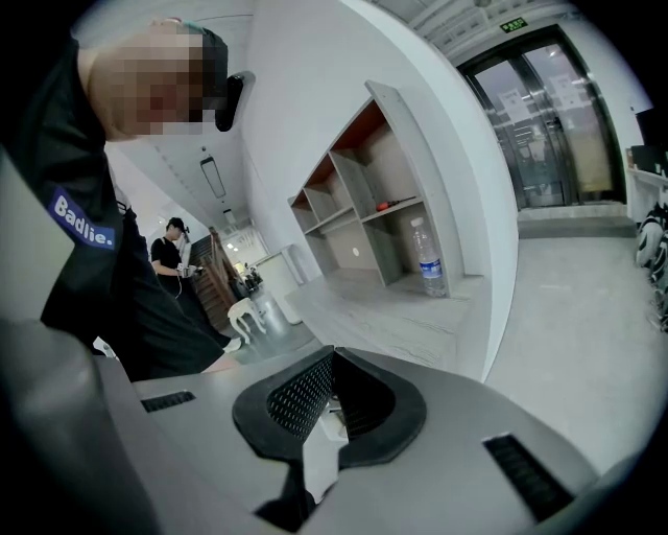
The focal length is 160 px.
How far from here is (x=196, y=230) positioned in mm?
3899

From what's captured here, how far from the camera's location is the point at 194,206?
101.14 inches

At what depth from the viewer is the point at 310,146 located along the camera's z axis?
0.76 m

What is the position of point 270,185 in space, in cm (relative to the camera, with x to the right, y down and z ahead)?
(-70.6, -91.3, 158.6)

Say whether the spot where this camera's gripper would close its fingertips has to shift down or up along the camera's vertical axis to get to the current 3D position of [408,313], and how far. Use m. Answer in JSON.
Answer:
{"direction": "down", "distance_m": 0.082}

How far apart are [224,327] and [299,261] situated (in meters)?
2.19

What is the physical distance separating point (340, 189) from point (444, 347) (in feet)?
2.37

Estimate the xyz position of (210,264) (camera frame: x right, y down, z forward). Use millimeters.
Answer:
(-2117, -43, 2310)

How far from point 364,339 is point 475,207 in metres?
0.48

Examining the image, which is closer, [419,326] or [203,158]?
[419,326]

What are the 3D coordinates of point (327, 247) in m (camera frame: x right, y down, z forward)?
(-0.049, -0.141, 1.095)

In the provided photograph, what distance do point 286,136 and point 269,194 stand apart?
0.96 meters

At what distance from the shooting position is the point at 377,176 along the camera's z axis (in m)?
0.52

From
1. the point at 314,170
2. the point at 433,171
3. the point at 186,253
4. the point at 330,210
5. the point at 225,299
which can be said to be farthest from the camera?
the point at 186,253

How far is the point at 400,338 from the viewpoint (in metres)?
0.36

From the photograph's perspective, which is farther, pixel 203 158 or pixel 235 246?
pixel 235 246

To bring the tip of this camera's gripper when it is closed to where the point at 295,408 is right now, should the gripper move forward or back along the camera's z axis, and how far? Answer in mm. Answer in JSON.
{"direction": "back", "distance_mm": 37}

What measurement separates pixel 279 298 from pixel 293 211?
89.6 centimetres

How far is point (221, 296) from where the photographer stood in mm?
2436

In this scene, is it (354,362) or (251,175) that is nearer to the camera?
(354,362)

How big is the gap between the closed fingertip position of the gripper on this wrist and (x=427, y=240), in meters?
0.39

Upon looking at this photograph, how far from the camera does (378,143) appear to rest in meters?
0.45

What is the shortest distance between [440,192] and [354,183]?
0.27m

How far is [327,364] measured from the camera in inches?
3.76

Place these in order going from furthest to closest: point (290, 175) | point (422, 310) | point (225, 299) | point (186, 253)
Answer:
point (186, 253), point (225, 299), point (290, 175), point (422, 310)

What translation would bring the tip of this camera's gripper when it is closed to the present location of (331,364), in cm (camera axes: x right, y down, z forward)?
(0.5, 1.3, -0.8)

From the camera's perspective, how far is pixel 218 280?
7.874ft
